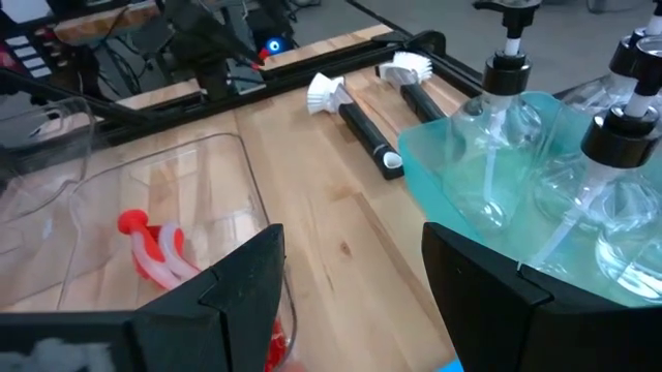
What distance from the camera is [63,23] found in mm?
1285

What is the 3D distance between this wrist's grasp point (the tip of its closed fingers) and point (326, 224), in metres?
0.266

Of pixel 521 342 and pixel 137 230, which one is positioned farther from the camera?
pixel 137 230

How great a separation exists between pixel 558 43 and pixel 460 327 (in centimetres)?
285.9

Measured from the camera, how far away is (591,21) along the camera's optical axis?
2451 millimetres

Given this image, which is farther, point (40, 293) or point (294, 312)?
point (40, 293)

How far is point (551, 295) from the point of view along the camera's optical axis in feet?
0.203

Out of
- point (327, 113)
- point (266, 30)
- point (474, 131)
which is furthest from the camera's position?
point (266, 30)

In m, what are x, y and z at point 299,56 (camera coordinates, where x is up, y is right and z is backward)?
(0.270, -0.064, -0.714)

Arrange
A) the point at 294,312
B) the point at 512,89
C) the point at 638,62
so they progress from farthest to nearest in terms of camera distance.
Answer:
the point at 294,312 > the point at 512,89 > the point at 638,62

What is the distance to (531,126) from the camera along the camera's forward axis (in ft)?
0.841

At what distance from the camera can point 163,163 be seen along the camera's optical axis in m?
0.505

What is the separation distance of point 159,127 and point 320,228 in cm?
37.3

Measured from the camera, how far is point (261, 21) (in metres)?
2.094

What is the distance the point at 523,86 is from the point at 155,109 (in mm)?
579

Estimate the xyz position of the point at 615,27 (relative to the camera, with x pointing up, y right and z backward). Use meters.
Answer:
(1.085, 1.994, -2.314)

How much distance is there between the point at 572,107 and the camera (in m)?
0.298

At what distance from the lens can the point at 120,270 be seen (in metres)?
0.369

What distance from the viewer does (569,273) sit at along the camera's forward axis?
0.268m

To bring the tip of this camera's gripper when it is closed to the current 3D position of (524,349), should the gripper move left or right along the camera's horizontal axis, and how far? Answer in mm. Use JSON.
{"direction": "right", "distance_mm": 25}

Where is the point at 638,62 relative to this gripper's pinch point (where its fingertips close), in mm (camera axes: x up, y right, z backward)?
(74, 132, -45)

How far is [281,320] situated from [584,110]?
0.320m

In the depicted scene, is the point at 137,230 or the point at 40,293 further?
the point at 40,293

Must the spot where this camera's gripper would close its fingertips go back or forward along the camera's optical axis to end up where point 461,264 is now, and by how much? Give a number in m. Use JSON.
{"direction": "back", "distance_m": 0.028}

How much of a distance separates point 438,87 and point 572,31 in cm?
258.7

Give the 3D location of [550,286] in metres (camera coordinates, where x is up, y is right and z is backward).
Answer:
(-0.020, 0.043, -0.065)

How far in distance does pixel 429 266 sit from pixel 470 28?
121.99 inches
